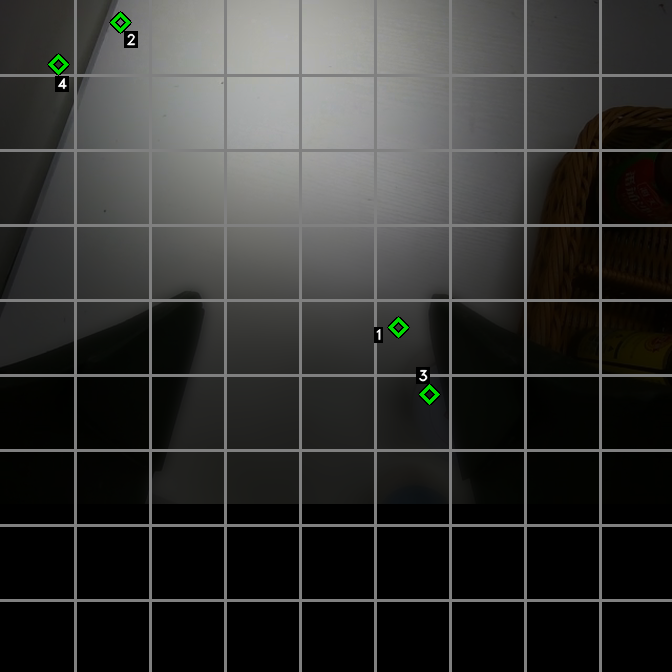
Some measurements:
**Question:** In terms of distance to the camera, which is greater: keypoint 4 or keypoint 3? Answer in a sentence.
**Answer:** Keypoint 4 is more distant.

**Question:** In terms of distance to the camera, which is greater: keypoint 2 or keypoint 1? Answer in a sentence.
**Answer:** That would be keypoint 2.

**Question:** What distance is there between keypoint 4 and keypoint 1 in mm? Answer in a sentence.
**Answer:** That's roughly 423 millimeters.

